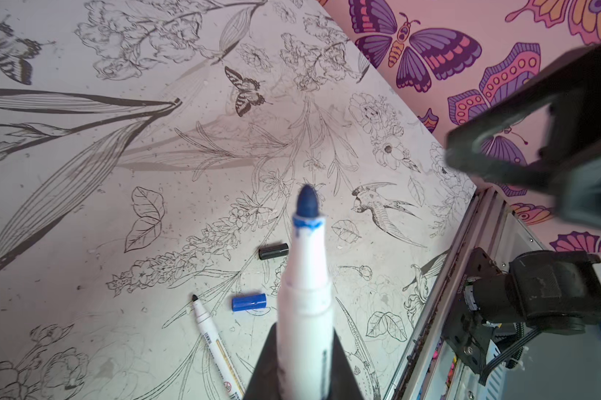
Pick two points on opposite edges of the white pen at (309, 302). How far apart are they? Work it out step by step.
Physical size ≈ 1.2 cm
Endpoints: (277, 302), (332, 302)
Apparent size = 332 − 277 = 55 px
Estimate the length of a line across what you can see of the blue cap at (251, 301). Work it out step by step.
Physical size ≈ 3.4 cm
Endpoints: (232, 304), (266, 300)
Apparent size = √((266 − 232)² + (304 − 300)²) = 34 px
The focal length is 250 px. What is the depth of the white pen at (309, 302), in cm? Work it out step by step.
Depth = focal length × physical size / apparent size = 250 × 1.2 / 55 = 5.5 cm
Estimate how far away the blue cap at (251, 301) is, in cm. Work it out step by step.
Depth = focal length × physical size / apparent size = 250 × 3.4 / 34 = 25.0 cm
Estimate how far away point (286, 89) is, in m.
0.424
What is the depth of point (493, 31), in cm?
46.2
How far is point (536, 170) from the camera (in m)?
0.116
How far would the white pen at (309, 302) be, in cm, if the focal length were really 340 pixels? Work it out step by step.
Depth = focal length × physical size / apparent size = 340 × 1.2 / 55 = 7.4 cm
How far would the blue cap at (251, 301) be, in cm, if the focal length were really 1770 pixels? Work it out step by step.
Depth = focal length × physical size / apparent size = 1770 × 3.4 / 34 = 177.0 cm
